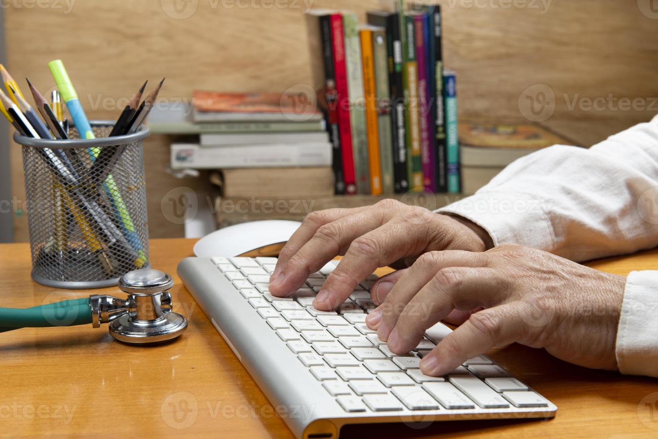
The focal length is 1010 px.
Question: please estimate depth for the mesh pencil cup at (x=86, y=208)
In millimetres, please. Tell me briefly.
Answer: The mesh pencil cup at (x=86, y=208) sits 700 millimetres from the camera.

Question: camera to the green book at (x=356, y=101) distance pls
In millimetres, please. Tell me briefly.
Answer: The distance between the lens and the green book at (x=356, y=101) is 1100 millimetres.

Question: Need depth of the orange book at (x=371, y=110) from the camera. In millimetres, please. Tell me briefly.
Answer: Seen from the camera, the orange book at (x=371, y=110) lies at a depth of 1107 millimetres.

Question: which one is more distant point (x=198, y=40) or point (x=191, y=347)
Tell me briefly.
Answer: Of point (x=198, y=40) and point (x=191, y=347), the more remote from the camera is point (x=198, y=40).

Question: Which is closer: point (x=547, y=291), the red book at (x=342, y=103)? Tell me briefly.
Answer: Weighing point (x=547, y=291) against the red book at (x=342, y=103) for camera distance, the nearer is point (x=547, y=291).

